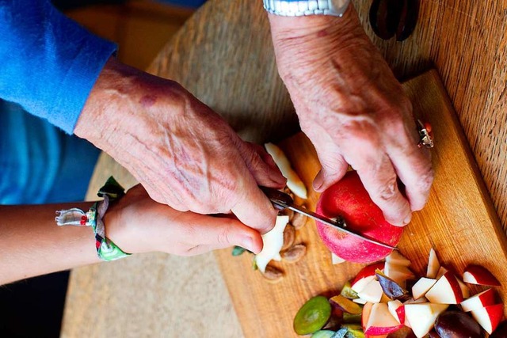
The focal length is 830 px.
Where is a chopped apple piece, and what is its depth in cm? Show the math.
Position in the image: (272, 244)
Edges: (260, 270), (284, 215)
Size in pixels = sqrt((284 - 260)**2 + (270 - 215)**2) = 60 px
Actual size ~ 5.8 cm
Distance = focal length * actual size / size in pixels = 830 * 5.8 / 60 = 80.2 cm
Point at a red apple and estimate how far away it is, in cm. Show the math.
Position in the image: (356, 221)
Edges: (332, 185), (379, 260)
Size in pixels = sqrt((379 - 332)**2 + (260 - 185)**2) = 89 px
Actual size ~ 7.5 cm
Distance = focal length * actual size / size in pixels = 830 * 7.5 / 89 = 69.9 cm
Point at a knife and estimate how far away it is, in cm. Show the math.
Position in the image: (333, 223)
Edges: (259, 187), (397, 248)
Size in pixels = sqrt((397 - 259)**2 + (248 - 187)**2) = 151 px
Actual size ~ 12.6 cm
Distance = focal length * actual size / size in pixels = 830 * 12.6 / 151 = 69.3 cm
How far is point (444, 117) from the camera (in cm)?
69.8
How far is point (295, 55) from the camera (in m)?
0.625
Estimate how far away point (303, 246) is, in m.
0.808
